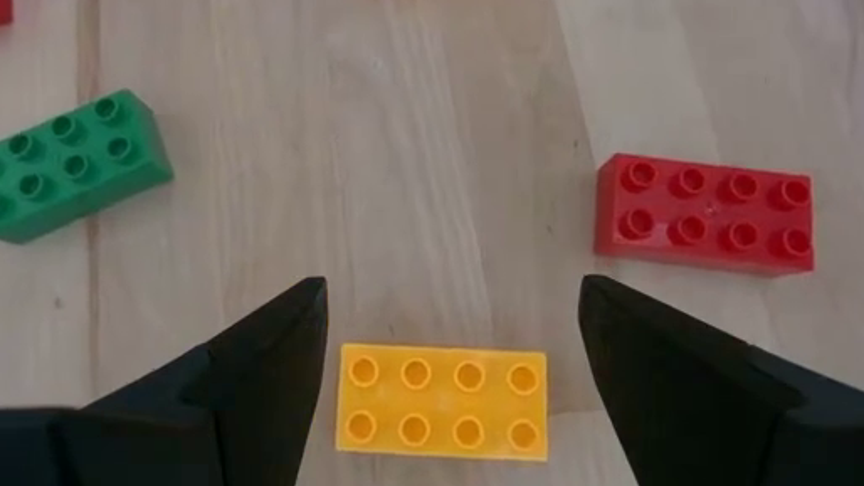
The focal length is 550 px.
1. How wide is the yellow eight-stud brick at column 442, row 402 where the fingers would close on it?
1.2 inches
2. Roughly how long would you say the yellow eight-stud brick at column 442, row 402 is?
2.5 inches
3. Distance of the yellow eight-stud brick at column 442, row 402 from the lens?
6.4 inches
